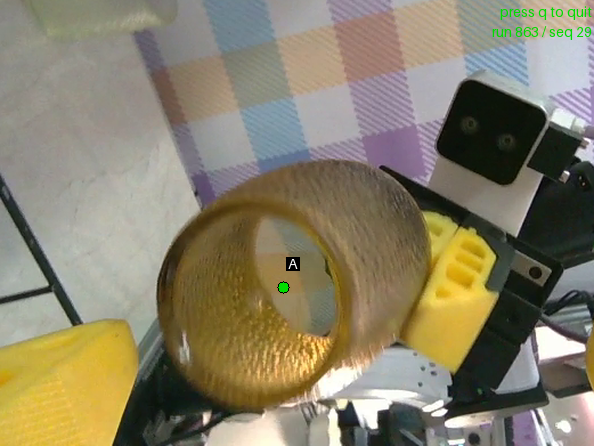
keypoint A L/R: left
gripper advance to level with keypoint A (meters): 0.032
